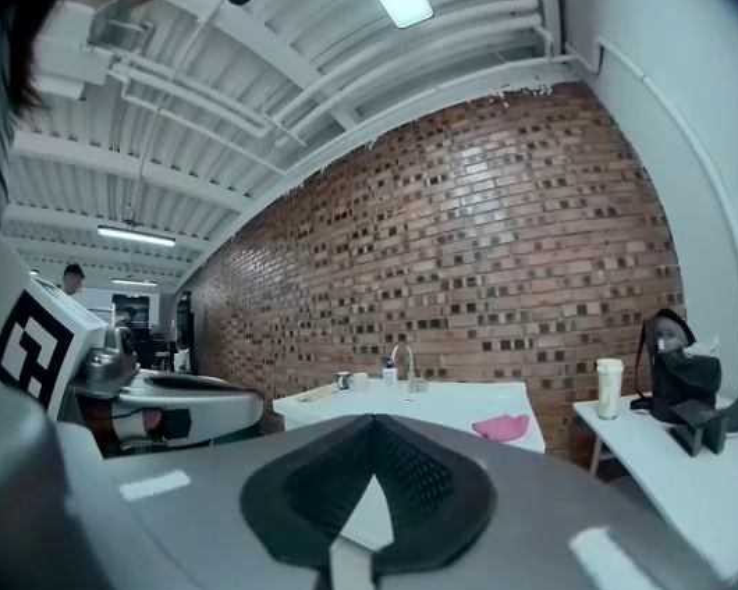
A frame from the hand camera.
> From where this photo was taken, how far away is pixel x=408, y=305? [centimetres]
102.6
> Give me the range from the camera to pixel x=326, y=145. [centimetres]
146.2
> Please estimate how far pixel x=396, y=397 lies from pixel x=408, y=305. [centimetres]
44.0
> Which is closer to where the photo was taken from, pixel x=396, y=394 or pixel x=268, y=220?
pixel x=396, y=394
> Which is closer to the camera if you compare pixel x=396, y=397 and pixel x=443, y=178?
pixel x=396, y=397
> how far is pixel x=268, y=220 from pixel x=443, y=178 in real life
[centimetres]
167.0
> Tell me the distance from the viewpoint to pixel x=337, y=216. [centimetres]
138.0
